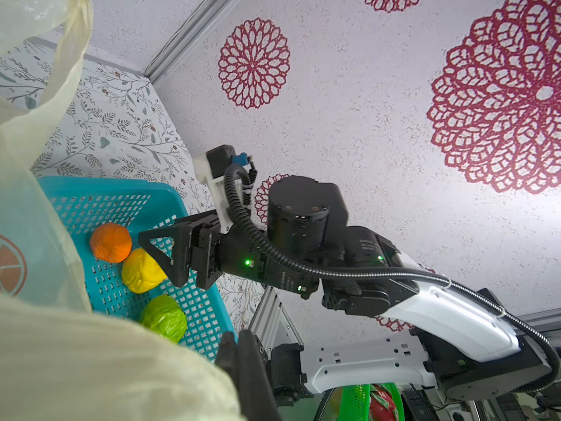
Does point 402,113 lie beyond 0.4m of the camera? yes
Say whether point 310,206 is located less than 0.1m from the camera that shot this. no
Check whether the distance from the camera to point 306,181 is below 0.09m. no
What distance is point 319,348 from the camera at? Round it. 0.44m
What's the distance from my viewpoint to point 183,168? Round it. 0.60m
